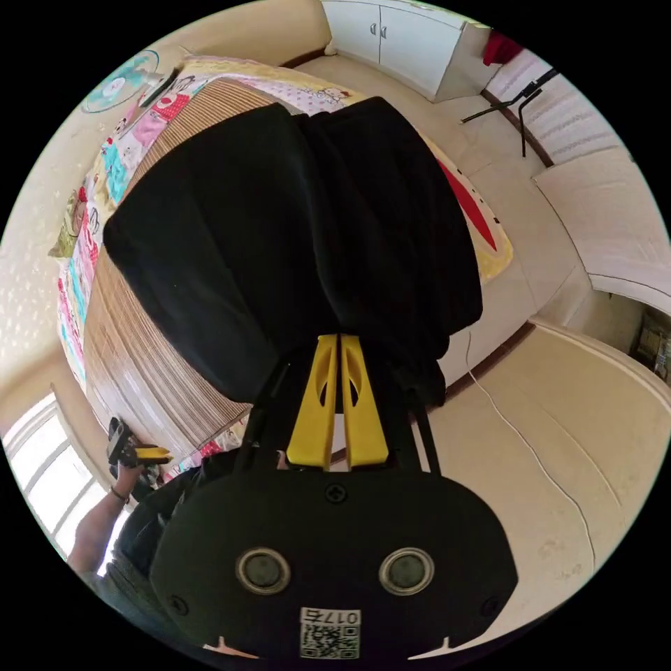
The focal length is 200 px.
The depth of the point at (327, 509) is 4.0 centimeters.
